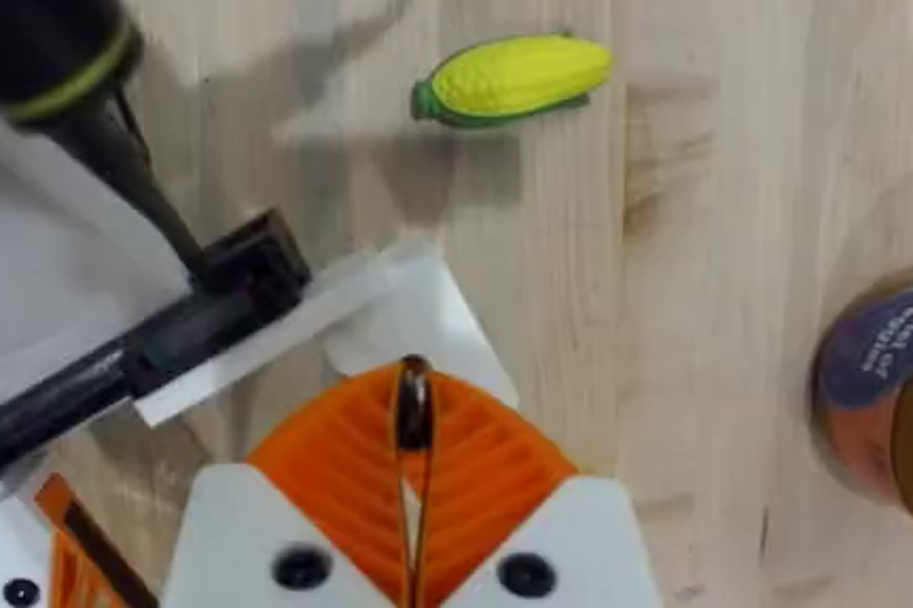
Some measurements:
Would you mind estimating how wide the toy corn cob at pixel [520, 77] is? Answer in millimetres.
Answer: ~35 millimetres
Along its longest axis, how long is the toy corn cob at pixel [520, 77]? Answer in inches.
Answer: ~3.6 inches
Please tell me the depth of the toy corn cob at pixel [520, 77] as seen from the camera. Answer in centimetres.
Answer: ~34.1 centimetres
